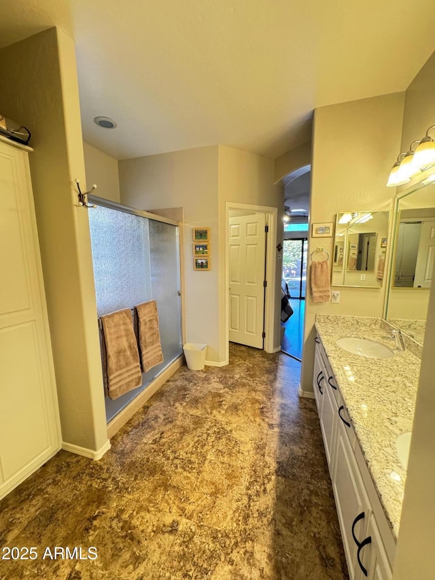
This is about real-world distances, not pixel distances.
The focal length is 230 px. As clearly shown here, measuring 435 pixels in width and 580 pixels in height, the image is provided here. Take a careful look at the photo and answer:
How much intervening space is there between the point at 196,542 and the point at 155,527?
24 cm

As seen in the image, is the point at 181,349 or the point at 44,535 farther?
the point at 181,349

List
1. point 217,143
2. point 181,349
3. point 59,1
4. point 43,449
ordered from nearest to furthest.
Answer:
point 59,1 < point 43,449 < point 217,143 < point 181,349

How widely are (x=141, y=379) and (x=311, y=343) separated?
1.64 m

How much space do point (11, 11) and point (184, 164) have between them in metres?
1.71

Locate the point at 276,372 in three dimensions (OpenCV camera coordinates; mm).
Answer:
(741, 1033, 2885)

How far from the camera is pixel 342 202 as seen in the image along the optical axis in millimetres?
2002

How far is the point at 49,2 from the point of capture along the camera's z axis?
3.84ft

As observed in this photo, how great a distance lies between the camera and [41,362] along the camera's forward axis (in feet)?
5.16

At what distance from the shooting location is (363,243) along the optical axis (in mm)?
1988

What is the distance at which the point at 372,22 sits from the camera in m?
1.25

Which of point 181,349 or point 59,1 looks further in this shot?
point 181,349

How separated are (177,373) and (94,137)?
2823mm

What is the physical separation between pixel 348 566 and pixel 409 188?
7.20 feet

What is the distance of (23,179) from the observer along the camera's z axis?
1.41 meters

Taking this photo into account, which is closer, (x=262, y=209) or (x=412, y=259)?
(x=412, y=259)

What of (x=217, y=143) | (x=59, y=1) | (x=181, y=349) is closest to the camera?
(x=59, y=1)

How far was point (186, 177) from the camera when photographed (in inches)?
110

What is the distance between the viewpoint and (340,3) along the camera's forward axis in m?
1.16

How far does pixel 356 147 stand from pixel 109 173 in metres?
2.74

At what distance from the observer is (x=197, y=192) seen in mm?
2783

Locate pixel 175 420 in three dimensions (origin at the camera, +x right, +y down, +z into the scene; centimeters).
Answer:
(-38, 117, 207)

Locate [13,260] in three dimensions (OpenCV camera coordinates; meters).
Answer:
(-1.20, -0.17, 1.37)
